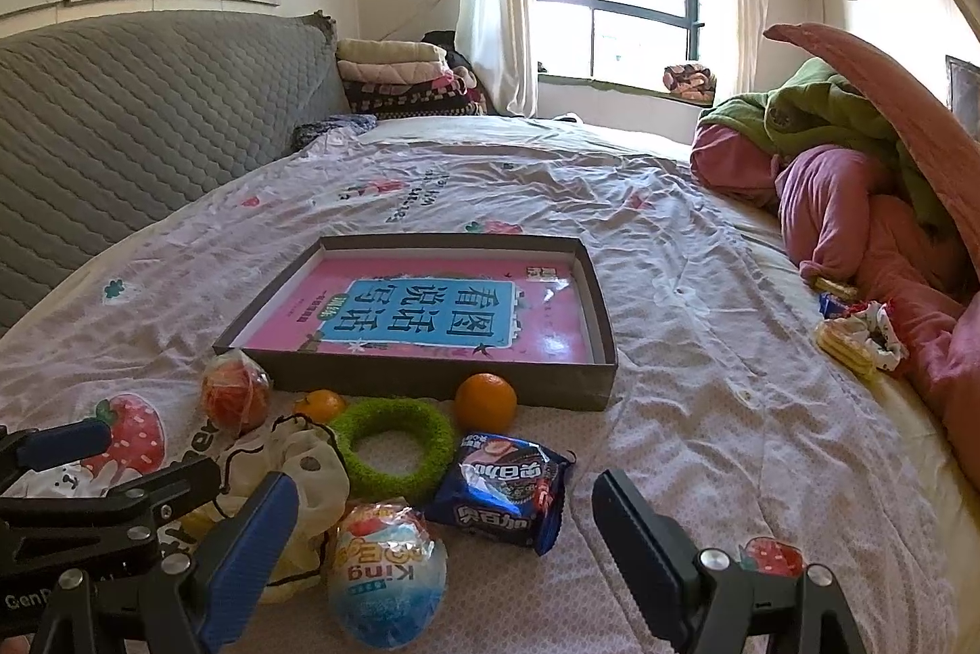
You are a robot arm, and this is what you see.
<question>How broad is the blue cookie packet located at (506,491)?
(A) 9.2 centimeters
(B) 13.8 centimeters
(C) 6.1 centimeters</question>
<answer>(C)</answer>
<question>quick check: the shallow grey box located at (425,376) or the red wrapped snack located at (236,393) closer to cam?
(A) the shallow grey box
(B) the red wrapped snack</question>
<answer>(B)</answer>
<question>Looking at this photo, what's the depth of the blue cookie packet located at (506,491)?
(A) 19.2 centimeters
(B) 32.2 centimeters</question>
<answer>(A)</answer>
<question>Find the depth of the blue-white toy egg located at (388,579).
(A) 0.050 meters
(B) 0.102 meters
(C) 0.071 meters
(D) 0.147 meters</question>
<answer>(D)</answer>
